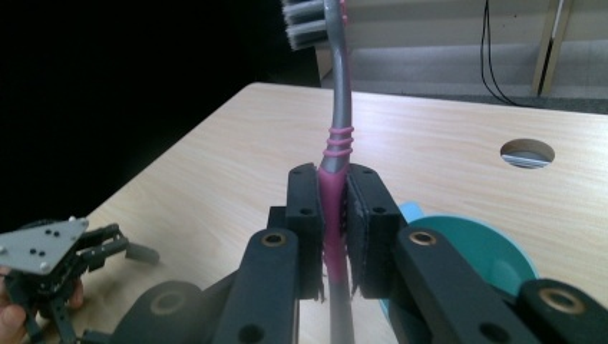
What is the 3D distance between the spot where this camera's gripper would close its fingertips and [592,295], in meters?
0.258

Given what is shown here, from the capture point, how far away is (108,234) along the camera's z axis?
1.214 feet

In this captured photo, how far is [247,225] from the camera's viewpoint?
39.6 centimetres

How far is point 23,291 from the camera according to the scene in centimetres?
28.4

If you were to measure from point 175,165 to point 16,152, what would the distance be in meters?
0.724

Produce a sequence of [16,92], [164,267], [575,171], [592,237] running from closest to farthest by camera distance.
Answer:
[592,237]
[575,171]
[164,267]
[16,92]

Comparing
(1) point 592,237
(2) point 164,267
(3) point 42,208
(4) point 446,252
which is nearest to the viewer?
(4) point 446,252

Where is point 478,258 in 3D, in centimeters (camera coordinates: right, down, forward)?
(12.0, 6.0, 21.2)

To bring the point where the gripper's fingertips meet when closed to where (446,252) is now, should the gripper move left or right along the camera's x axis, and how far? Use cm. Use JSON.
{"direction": "right", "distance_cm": 2.1}

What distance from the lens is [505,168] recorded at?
33.8 centimetres

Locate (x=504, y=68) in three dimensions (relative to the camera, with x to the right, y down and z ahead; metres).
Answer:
(0.885, -0.457, 1.365)

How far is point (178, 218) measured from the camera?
1.468 feet

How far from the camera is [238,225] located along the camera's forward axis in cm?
40.1

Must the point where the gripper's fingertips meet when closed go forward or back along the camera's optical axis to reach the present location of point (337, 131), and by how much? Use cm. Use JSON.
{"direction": "back", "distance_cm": 2.2}

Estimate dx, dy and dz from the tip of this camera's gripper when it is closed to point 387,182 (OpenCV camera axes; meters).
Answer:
(0.093, 0.007, 0.264)

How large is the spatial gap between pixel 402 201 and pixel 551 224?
13.5cm

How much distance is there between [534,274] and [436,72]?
163.9 cm

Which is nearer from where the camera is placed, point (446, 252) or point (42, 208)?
point (446, 252)

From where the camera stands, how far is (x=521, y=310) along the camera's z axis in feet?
0.182

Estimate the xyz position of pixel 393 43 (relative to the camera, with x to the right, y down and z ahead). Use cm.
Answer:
(44.8, -63.5, 154.3)

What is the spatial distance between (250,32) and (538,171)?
1237 mm

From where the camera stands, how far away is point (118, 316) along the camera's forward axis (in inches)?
13.99

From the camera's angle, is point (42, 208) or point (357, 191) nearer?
point (357, 191)

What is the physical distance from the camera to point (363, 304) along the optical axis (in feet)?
0.923

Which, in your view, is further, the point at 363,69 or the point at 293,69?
the point at 363,69

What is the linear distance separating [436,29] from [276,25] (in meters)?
0.714

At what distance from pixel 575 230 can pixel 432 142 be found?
174mm
